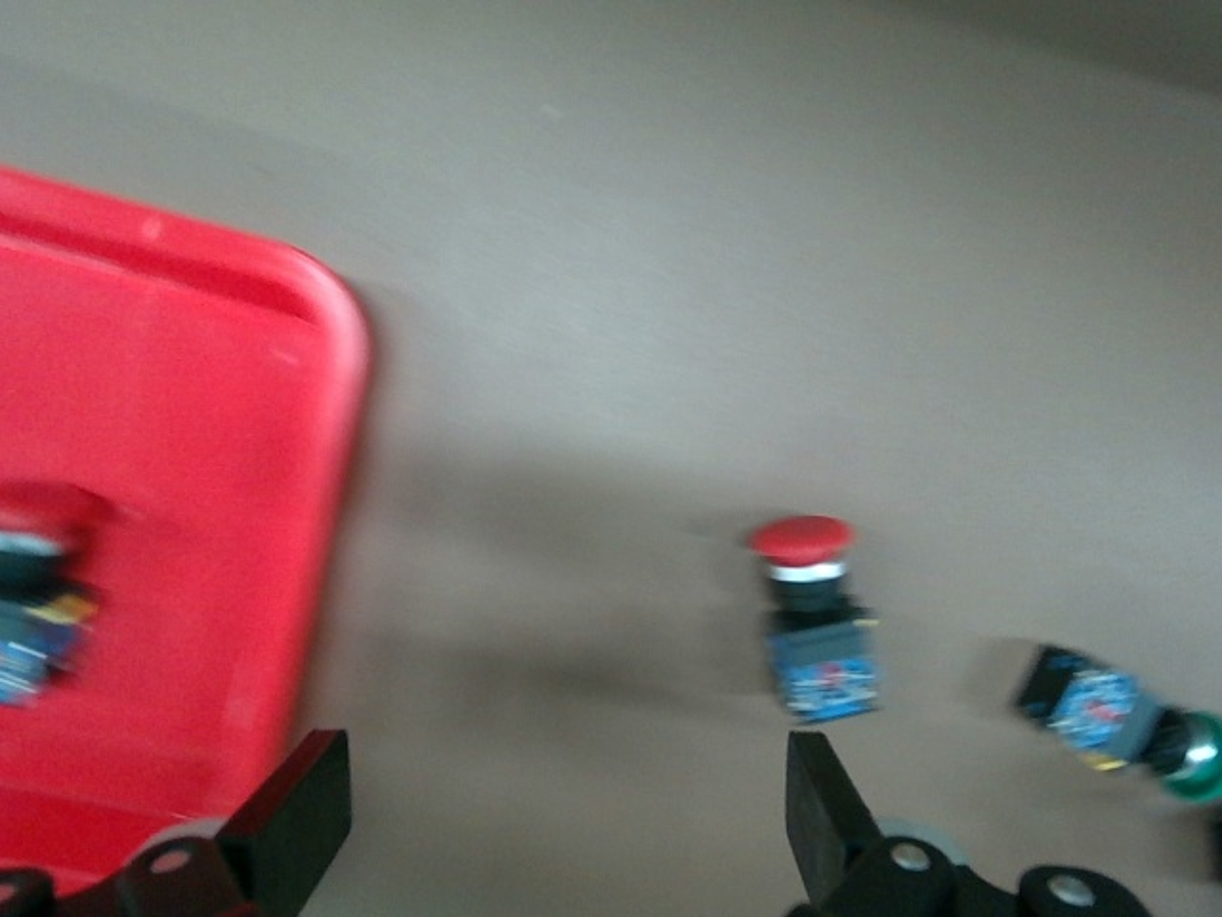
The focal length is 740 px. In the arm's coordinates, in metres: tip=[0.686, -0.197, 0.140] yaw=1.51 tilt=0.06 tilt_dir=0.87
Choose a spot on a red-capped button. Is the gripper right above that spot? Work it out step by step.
Red-capped button: at (35, 595)
Going straight down, the gripper lands at: (574, 571)
Gap right in the image ≈ -0.201 m
Gap up in the image ≈ 0.005 m (as if seen from straight overhead; perspective puts the point's pixel below the landing spot)
Image right, in the arm's axes = (cos(yaw), sin(yaw)) = (cos(1.51), sin(1.51)) = (0.061, 0.998)
Image up, in the arm's axes = (-sin(yaw), cos(yaw)) = (-0.998, 0.061)
Move = gap right × image right + gap up × image up = -0.201 × (0.061, 0.998) + 0.005 × (-0.998, 0.061) = (-0.017, -0.200) m
Target = tip + move = (0.686, -0.197) + (-0.017, -0.200) = (0.669, -0.397) m
Distance to move = √((-0.017)² + (-0.200)²) = 0.201 m
Lined up (within 0.02 m)? 0.201 ≥ 0.02, so no
